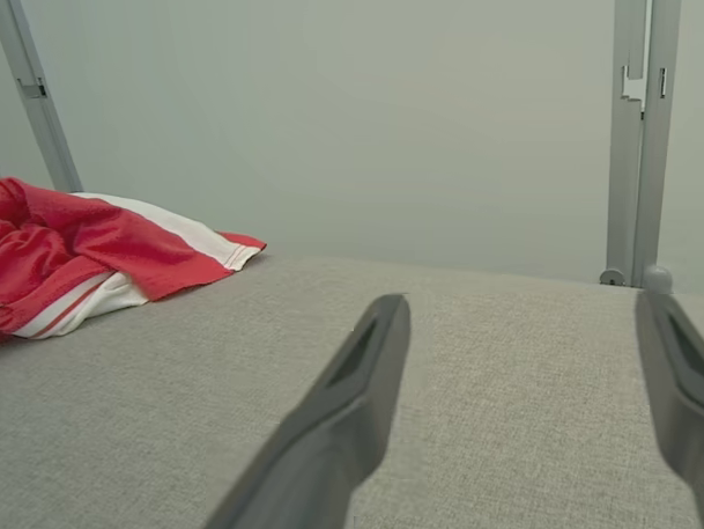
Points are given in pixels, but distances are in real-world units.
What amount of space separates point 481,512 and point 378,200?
0.666 metres

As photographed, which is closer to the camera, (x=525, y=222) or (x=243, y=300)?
(x=243, y=300)

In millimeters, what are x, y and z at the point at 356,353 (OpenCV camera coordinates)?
(1, 15, 98)

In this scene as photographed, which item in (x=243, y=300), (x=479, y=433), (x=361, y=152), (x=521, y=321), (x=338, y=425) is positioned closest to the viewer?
(x=338, y=425)

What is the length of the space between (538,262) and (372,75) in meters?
0.350

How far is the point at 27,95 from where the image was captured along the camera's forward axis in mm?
1143

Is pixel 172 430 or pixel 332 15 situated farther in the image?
pixel 332 15

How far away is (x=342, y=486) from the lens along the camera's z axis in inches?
3.23

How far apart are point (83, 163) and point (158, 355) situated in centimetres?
84.5

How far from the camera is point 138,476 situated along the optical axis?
1.099 feet

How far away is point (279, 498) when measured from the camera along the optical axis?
0.073m

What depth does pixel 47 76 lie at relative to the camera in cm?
112.0

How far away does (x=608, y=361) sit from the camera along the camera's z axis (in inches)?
13.22

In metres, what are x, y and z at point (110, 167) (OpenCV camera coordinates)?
(-0.415, -0.172, 1.143)

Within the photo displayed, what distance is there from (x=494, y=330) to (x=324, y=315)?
0.134 m

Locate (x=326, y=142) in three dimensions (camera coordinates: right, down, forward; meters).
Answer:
(-0.034, -0.182, 0.894)

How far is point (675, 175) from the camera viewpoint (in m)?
0.651

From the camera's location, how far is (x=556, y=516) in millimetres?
244

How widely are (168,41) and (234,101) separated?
13.4cm

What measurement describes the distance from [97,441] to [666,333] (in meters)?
0.353

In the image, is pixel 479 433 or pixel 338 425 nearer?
pixel 338 425

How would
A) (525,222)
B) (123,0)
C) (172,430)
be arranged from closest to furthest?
(172,430) → (525,222) → (123,0)

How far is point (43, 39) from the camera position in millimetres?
1090
